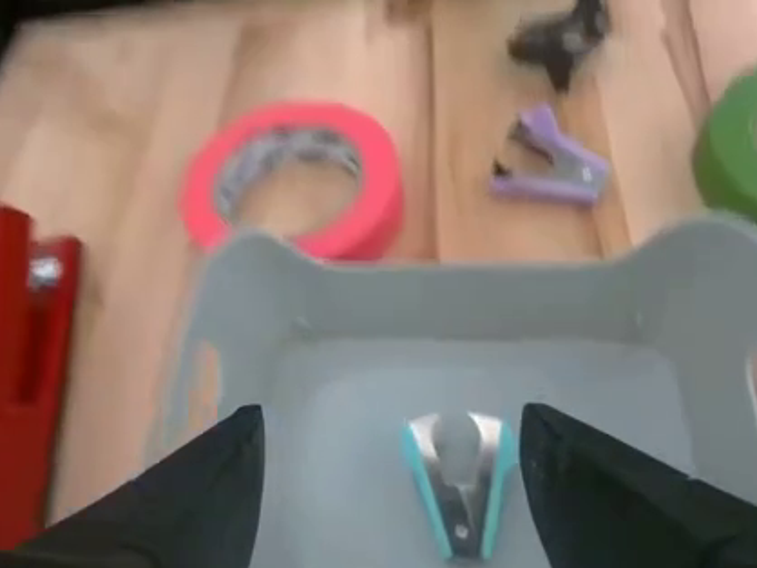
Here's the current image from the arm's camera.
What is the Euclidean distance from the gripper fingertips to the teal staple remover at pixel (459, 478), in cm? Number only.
14.3

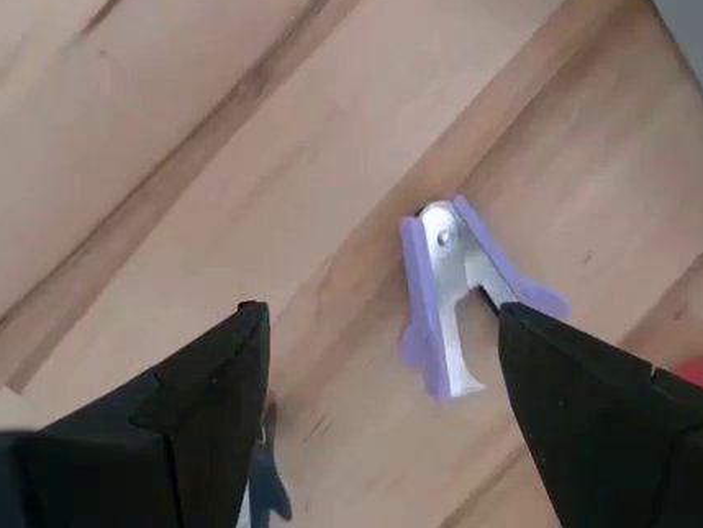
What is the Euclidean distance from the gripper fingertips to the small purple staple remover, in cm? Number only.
4.0

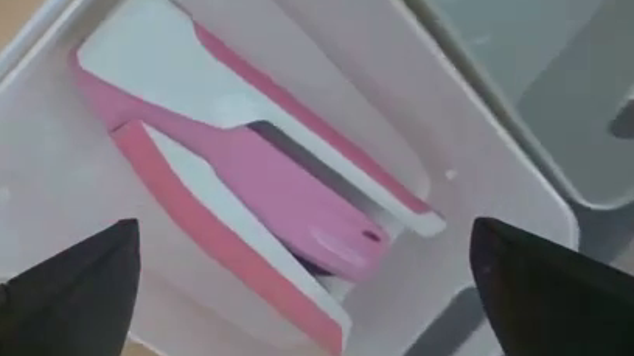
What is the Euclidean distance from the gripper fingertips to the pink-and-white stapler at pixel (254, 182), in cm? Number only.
8.4

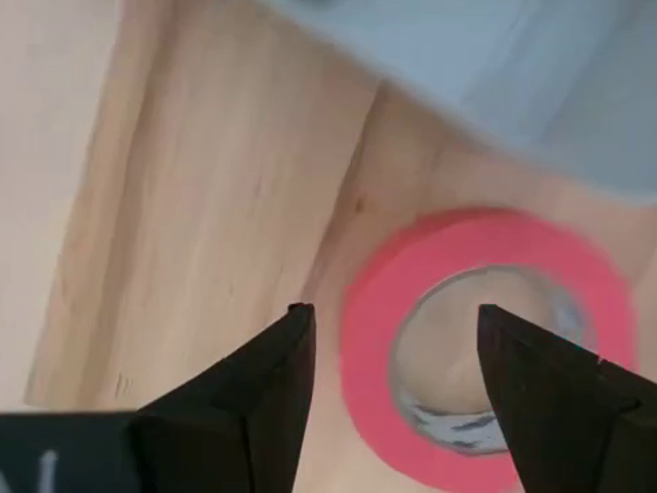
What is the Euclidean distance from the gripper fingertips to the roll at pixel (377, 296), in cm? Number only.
4.7

